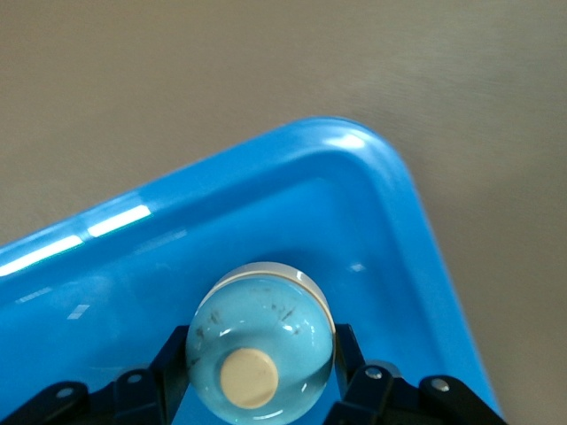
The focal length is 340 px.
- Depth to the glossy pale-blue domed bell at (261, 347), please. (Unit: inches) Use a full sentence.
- The glossy pale-blue domed bell at (261, 347) sits 4.6in from the camera.
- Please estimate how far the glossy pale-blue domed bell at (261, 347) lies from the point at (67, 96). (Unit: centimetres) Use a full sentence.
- Measured in 3D, the distance from the glossy pale-blue domed bell at (261, 347) to the point at (67, 96) is 15.0cm.
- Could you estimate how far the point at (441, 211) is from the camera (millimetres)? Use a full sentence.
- From the viewpoint of this photo, the point at (441, 211) is 165mm away.
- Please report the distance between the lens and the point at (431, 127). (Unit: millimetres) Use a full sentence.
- In camera coordinates, the point at (431, 127) has a depth of 162mm.
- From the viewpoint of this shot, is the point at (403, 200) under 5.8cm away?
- No
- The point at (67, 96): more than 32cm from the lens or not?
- No
